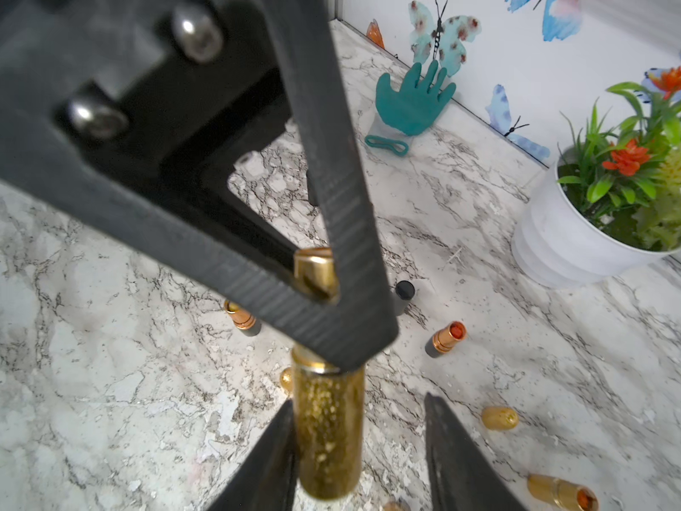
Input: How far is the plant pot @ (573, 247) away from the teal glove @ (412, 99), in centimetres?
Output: I'd say 33.6 centimetres.
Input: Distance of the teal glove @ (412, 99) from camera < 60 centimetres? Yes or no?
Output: yes
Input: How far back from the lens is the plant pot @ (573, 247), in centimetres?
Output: It's about 26.0 centimetres away.
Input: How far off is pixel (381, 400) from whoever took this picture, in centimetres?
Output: Pixel (381, 400) sits about 27.1 centimetres away.
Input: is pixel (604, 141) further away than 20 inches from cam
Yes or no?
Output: no
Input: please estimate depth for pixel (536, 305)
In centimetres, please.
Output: Roughly 32.2 centimetres.
